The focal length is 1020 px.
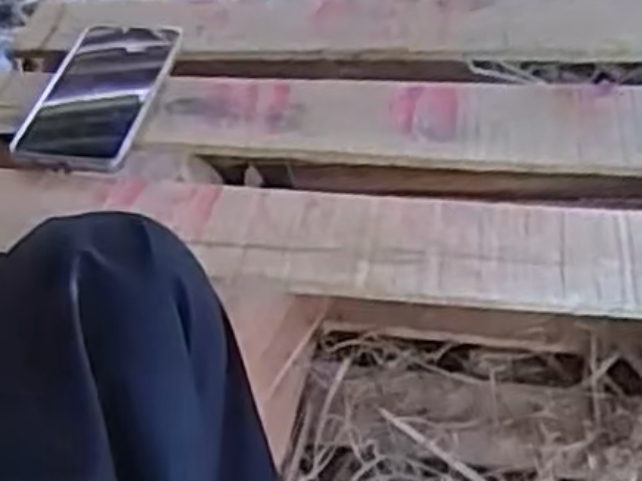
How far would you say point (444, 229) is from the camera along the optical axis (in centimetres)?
58.2

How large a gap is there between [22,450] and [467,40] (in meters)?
0.432

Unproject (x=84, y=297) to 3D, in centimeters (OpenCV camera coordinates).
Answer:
(-10.3, 2.5, 43.4)

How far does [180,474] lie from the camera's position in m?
0.433

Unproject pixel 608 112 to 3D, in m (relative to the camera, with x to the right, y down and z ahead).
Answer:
(0.170, -0.078, 0.653)

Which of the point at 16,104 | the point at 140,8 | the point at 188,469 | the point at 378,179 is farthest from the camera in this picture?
the point at 140,8

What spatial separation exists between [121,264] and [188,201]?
0.538 ft

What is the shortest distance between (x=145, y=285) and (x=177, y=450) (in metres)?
0.073

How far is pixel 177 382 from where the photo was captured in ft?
1.436

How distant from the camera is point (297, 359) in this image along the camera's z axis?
2.714 ft

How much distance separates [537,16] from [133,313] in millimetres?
402

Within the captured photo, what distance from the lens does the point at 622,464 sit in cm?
80.1

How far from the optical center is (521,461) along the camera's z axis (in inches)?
31.79

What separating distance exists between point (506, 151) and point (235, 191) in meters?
0.163

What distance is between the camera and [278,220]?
58.9 centimetres

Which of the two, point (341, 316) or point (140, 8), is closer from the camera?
point (140, 8)

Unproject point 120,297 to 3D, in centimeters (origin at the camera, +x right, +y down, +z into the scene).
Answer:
(-8.8, 2.5, 43.8)

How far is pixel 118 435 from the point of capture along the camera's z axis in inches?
16.74

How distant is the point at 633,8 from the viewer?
2.351ft

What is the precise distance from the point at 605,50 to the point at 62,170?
36.1cm

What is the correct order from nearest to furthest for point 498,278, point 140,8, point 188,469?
1. point 188,469
2. point 498,278
3. point 140,8

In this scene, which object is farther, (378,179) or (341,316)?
(341,316)
